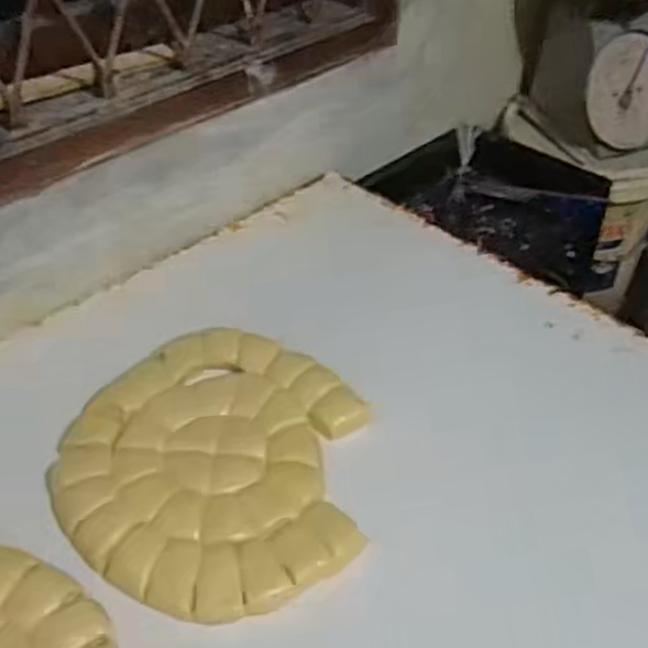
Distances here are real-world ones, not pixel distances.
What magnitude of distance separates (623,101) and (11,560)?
1125mm

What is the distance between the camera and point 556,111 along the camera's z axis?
1.363 metres

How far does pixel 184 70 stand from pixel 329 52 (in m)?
0.229

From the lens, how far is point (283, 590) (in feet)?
2.162

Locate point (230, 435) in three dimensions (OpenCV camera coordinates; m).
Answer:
(-0.089, 0.105, 0.772)

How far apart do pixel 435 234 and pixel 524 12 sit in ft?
1.764

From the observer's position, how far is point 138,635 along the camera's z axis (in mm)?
628

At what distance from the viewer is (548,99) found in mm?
1375

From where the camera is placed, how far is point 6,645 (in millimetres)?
616

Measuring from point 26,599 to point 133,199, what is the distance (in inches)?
18.88

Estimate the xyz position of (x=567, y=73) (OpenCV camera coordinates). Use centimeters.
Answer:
(40.0, -41.3, 133.2)

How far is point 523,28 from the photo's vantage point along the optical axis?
1.378 meters

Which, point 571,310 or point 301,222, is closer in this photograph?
point 571,310

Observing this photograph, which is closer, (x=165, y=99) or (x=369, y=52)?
(x=165, y=99)

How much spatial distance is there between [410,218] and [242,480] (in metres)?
0.486

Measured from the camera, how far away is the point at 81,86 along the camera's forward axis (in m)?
0.896

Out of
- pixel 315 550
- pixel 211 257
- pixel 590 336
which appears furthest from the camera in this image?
pixel 211 257

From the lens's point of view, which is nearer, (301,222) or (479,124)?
(301,222)

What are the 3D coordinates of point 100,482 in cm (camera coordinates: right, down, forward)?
(-19.7, 14.0, 71.9)

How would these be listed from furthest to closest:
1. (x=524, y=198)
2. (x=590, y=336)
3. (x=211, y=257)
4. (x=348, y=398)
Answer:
(x=524, y=198)
(x=211, y=257)
(x=590, y=336)
(x=348, y=398)

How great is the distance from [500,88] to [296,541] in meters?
0.991

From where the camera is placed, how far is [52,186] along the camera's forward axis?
87.0cm

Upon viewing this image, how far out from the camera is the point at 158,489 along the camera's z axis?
72.0cm
